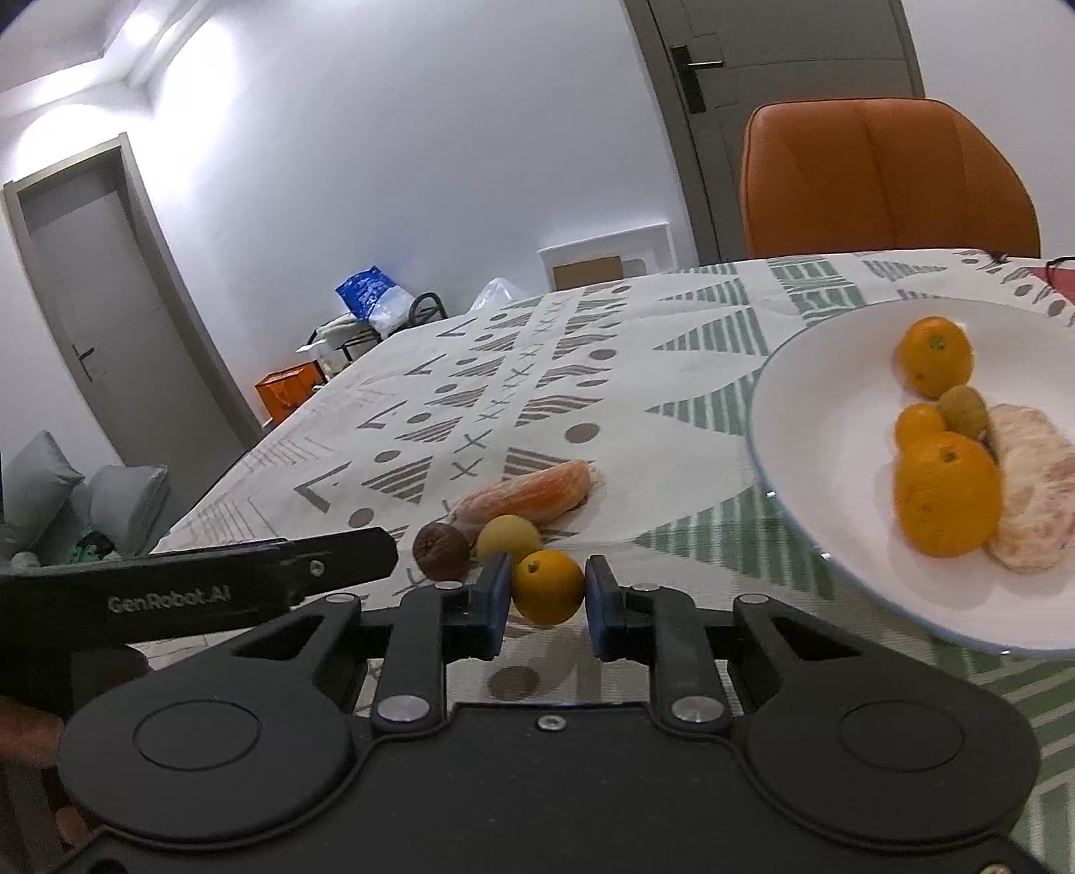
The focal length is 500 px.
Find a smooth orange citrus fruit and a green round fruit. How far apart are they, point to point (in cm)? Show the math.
Smooth orange citrus fruit: pixel (946, 489), depth ~ 11.6 cm
Green round fruit: pixel (512, 535), depth ~ 18.9 cm
Gap across the image ~ 13.5 cm
Depth gap = 18.9 - 11.6 = 7.3 cm
Distance = sqrt(gap across the image**2 + depth gap**2) = sqrt(13.5**2 + 7.3**2) = 15.3 cm
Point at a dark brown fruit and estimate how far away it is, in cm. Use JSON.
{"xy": [442, 550], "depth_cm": 19.8}
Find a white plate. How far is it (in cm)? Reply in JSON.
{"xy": [830, 396], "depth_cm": 19.4}
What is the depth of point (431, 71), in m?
1.338
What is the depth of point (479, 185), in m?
1.572
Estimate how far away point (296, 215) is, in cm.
180.6
